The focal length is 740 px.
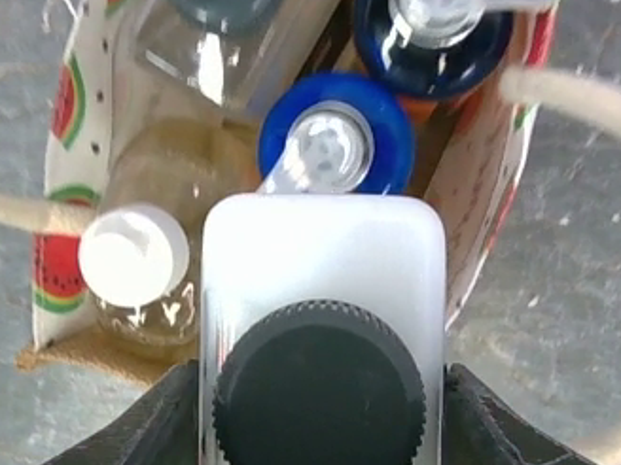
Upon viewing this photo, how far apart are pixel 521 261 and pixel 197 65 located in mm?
224

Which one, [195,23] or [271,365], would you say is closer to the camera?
[271,365]

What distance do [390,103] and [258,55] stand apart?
0.05m

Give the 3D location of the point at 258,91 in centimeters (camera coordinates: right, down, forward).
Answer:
(-1.7, -4.5, 24.3)

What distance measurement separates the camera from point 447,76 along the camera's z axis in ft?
0.82

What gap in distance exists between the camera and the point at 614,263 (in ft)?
1.27

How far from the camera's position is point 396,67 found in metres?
0.25

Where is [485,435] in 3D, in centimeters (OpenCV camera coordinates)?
(2.5, 2.9, 10.2)

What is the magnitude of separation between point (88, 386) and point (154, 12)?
261 millimetres

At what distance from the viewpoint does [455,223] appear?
0.32m

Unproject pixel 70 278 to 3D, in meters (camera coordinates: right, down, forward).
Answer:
(-0.090, 0.018, 0.281)

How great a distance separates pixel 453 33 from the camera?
21.5cm

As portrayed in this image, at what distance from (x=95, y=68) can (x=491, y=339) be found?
24.5cm

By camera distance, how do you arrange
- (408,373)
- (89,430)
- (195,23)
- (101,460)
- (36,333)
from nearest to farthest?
(101,460)
(408,373)
(195,23)
(36,333)
(89,430)

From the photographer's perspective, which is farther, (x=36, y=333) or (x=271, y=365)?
(x=36, y=333)

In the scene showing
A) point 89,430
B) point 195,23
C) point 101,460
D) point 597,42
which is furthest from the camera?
point 89,430

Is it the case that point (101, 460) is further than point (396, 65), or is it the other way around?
point (396, 65)

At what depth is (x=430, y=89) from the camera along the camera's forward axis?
0.25 m

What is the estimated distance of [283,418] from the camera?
119mm

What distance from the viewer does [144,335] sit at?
265 millimetres

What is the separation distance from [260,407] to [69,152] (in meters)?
0.18

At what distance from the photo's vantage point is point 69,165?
272 millimetres

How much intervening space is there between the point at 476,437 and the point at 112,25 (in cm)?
22.3
